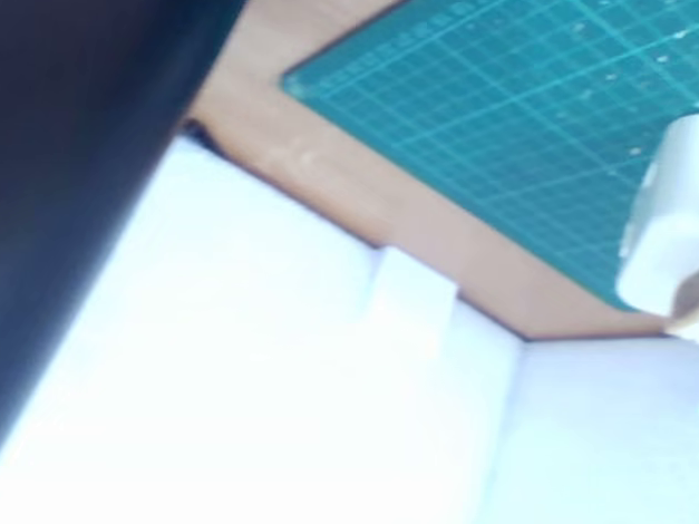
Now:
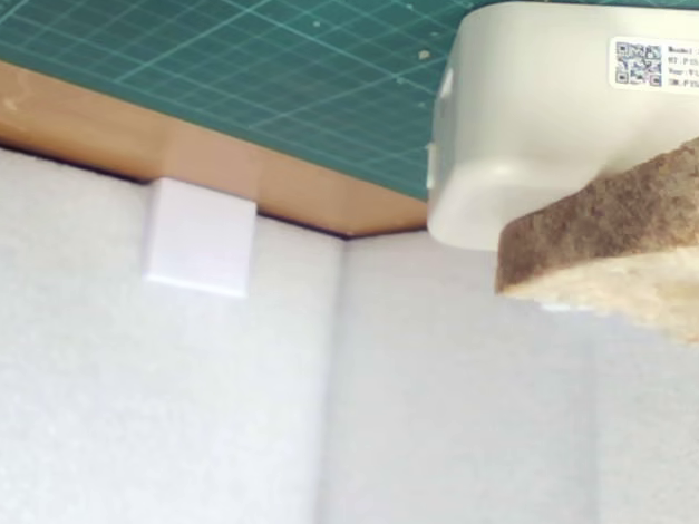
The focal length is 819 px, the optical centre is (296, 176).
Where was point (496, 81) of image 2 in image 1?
[691, 164]
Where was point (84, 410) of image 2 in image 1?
[300, 407]
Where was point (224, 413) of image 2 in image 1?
[403, 451]
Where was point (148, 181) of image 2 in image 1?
[379, 246]
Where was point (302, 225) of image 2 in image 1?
[491, 317]
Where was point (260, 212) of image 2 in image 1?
[460, 295]
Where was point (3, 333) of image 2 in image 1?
[258, 328]
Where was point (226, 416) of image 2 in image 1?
[404, 455]
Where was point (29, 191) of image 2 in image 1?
[294, 230]
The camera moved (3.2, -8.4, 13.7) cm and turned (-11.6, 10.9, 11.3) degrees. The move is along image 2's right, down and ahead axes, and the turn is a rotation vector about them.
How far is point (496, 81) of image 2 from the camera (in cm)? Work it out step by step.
Same point in image 1: (691, 164)
Lens distortion: small
Corrected for the turn = (691, 164) rotated by (11.6, -10.9, -11.3) degrees = (497, -58)
Shift in y = -58 - 81 = -139 px
Pixels from centre = -58 - 176 = -234 px
Depth = (focal length * move down - pixels from centre * move ahead) / shift = (819 * (-8.4) - (-234) * 13.7) / (-139) = (-6879.6 - (-3205.8)) / (-139) = -3673.8 / (-139) = 26.4 cm
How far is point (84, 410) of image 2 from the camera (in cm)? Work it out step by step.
Same point in image 1: (300, 407)
Lens distortion: small
Corrected for the turn = (300, 407) rotated by (11.6, -10.9, -11.3) degrees = (174, 248)
Shift in y = 248 - 410 = -162 px
Pixels from centre = 248 - 176 = 72 px
Depth = (focal length * move down - pixels from centre * move ahead) / shift = (819 * (-8.4) - 72 * 13.7) / (-162) = (-6879.6 - 986.4) / (-162) = -7866 / (-162) = 48.6 cm
